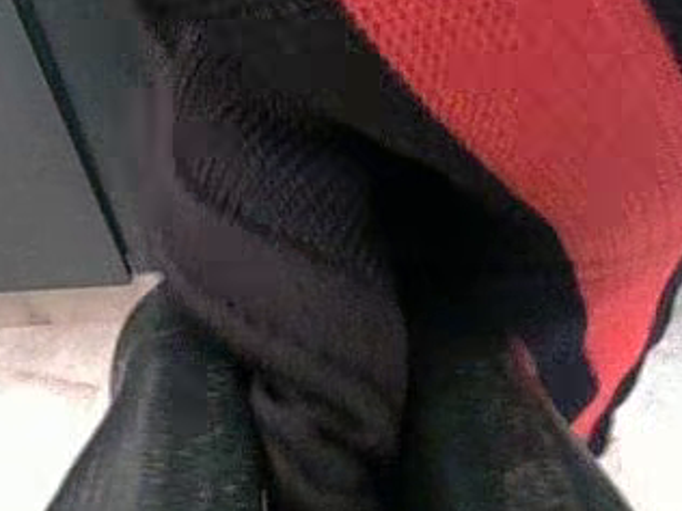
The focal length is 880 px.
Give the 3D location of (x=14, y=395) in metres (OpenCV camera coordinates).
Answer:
(-0.377, 0.162, 0.970)

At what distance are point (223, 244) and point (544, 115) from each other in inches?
1.00

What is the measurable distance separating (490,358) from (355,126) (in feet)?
0.074

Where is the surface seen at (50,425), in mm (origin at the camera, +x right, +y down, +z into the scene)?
(-324, 190, 942)

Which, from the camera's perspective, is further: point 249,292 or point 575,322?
point 575,322

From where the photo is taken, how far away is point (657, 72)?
6.5cm

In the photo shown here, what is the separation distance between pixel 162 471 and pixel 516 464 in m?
0.025

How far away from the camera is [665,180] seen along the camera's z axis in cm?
7.3

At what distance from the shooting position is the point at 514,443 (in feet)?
0.209

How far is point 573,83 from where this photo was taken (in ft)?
0.206

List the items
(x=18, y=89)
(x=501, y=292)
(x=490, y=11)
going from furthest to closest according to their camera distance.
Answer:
(x=18, y=89), (x=501, y=292), (x=490, y=11)

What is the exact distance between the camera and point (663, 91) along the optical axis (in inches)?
2.61

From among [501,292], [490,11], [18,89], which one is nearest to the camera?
[490,11]

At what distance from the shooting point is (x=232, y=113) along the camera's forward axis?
6.5 centimetres

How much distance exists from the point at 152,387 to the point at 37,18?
0.566m

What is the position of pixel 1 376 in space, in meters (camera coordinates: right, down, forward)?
(-0.400, 0.143, 0.989)

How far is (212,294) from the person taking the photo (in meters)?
0.068

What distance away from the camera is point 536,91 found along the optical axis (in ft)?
0.205

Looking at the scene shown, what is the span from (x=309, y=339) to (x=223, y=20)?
24mm

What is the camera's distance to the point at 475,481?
61 mm

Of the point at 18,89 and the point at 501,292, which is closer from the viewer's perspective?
the point at 501,292

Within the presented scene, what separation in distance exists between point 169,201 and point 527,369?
0.032m

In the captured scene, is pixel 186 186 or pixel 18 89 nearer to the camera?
pixel 186 186
